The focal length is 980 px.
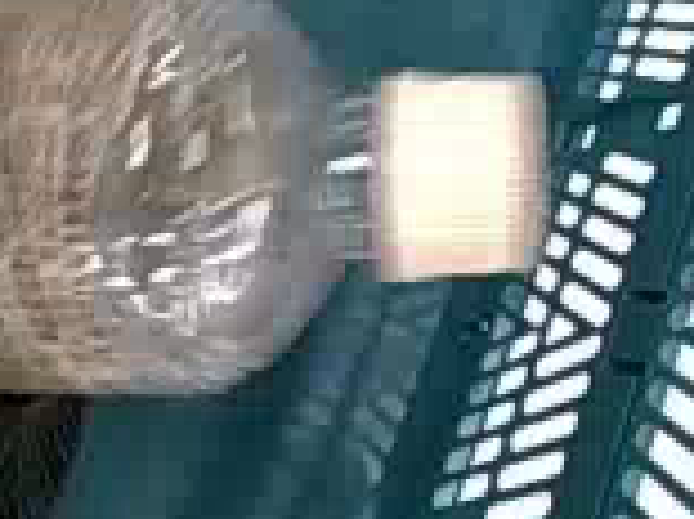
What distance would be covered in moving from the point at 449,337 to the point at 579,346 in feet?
0.24

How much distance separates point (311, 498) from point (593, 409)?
11.7 cm

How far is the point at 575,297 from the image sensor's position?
0.34 m

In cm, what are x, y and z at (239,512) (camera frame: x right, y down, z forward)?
(-3.7, 8.9, 36.1)

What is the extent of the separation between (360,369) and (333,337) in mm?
17

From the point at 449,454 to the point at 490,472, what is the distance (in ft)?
0.09

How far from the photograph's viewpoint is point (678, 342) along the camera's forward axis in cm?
28.7

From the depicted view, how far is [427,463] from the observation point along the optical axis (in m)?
0.38

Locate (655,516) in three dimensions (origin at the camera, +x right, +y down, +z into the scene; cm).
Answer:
(8.6, 7.1, 26.8)

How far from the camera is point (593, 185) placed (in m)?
0.36

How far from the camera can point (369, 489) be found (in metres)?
0.38

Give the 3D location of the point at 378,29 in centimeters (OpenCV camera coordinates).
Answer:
(1.3, -9.3, 38.5)

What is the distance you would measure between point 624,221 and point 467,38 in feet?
0.37

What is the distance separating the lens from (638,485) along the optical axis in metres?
0.28

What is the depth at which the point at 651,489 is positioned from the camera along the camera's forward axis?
0.27 m

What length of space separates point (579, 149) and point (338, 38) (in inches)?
4.23

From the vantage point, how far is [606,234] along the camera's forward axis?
34.3cm

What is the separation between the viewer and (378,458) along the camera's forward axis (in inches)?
14.99
